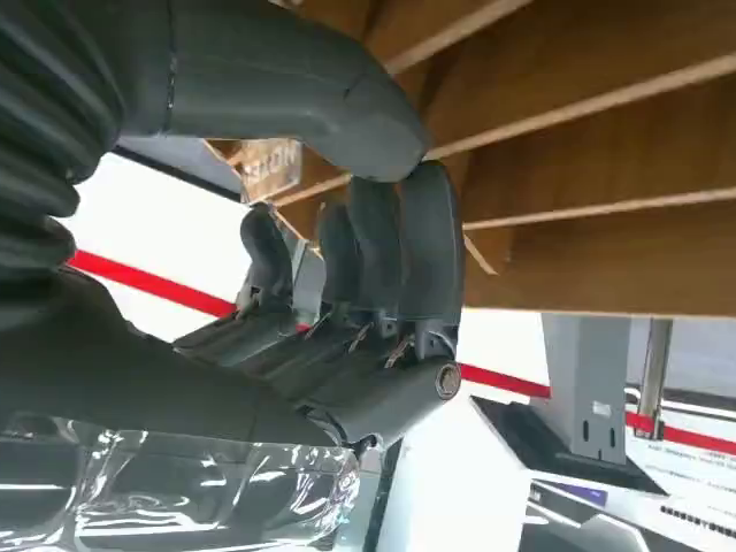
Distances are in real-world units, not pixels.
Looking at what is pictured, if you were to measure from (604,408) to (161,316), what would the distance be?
7.926 ft

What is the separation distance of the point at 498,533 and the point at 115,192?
3060mm

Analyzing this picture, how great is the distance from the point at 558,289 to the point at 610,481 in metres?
1.19

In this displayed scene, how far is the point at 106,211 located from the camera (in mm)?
2733

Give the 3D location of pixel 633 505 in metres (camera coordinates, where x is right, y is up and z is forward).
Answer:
(3.535, -3.071, 6.255)

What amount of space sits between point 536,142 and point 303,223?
0.13 m

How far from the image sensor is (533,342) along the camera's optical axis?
359.3 cm

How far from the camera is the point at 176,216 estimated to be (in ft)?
9.32

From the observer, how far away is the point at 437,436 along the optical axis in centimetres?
309.6

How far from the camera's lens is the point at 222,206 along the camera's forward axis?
2.93m

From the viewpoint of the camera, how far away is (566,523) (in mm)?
6795

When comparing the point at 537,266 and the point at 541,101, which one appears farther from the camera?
the point at 537,266

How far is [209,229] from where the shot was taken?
289.9 centimetres

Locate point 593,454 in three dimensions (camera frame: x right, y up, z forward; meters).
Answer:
(0.550, -0.437, 1.155)

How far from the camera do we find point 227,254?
9.585 ft

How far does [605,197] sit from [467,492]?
11.020ft

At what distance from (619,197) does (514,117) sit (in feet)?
0.10

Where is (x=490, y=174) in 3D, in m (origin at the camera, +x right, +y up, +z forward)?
(0.039, 0.032, 0.155)

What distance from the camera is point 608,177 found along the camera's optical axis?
0.12 m

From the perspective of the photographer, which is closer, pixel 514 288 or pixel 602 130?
pixel 602 130
